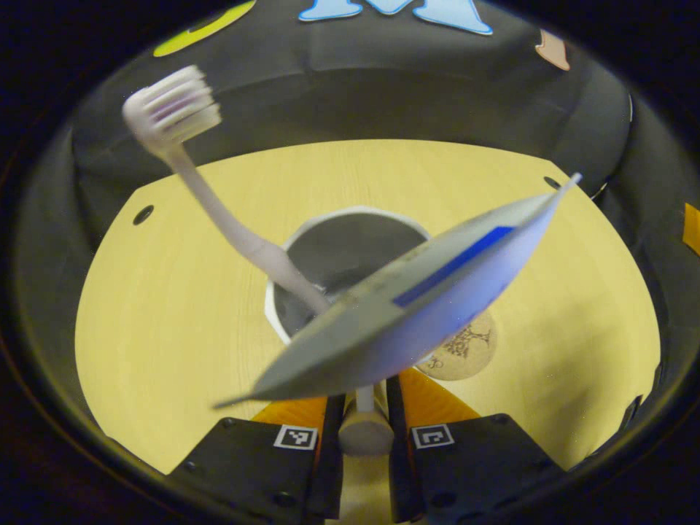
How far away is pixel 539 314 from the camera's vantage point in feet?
0.667

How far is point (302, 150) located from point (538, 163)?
0.595 metres

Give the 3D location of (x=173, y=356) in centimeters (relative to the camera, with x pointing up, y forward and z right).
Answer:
(-11.9, 18.8, -20.2)

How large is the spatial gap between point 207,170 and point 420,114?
0.469 meters

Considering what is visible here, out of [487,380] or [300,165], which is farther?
[300,165]

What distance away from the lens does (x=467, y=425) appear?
0.187ft

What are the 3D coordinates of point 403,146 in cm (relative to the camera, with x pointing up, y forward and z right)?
(27.0, 41.2, 10.6)

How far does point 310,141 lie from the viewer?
1.429ft

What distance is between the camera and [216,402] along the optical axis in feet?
0.540

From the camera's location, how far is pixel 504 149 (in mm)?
431

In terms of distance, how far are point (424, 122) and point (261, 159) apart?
0.349 meters

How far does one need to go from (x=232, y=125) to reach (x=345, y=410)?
556 millimetres

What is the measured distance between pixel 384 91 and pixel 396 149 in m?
0.144

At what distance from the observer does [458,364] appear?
0.577 ft

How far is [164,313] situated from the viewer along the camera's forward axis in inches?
8.55

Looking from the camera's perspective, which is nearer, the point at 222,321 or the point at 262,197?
the point at 222,321

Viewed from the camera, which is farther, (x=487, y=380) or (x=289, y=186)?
(x=289, y=186)

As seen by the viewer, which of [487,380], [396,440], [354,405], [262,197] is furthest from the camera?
[262,197]

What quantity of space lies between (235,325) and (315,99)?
45.3cm

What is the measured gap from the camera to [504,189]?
0.336 meters

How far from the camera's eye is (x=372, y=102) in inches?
13.97

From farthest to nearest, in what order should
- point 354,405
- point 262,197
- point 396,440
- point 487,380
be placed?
point 262,197 → point 487,380 → point 354,405 → point 396,440

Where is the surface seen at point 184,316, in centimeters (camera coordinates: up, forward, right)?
(-7.0, 21.6, -19.4)
